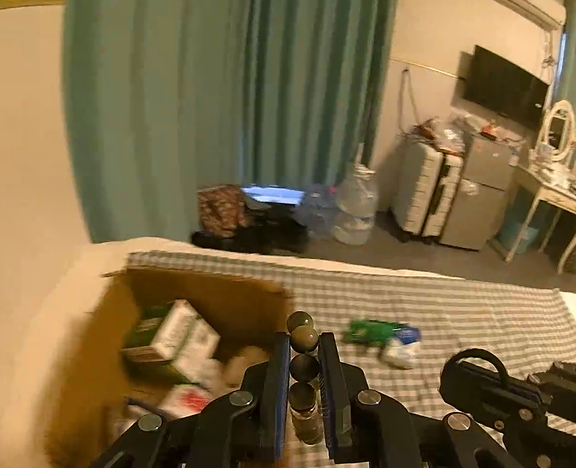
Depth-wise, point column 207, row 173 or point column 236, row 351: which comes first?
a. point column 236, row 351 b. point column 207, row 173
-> a
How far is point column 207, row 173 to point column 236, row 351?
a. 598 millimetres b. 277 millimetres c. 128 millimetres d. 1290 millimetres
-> d
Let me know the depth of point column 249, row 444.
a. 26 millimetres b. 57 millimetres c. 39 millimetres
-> b
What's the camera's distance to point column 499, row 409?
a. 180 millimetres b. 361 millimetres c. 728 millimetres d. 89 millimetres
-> d
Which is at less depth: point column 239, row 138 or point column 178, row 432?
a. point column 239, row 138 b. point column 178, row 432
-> b
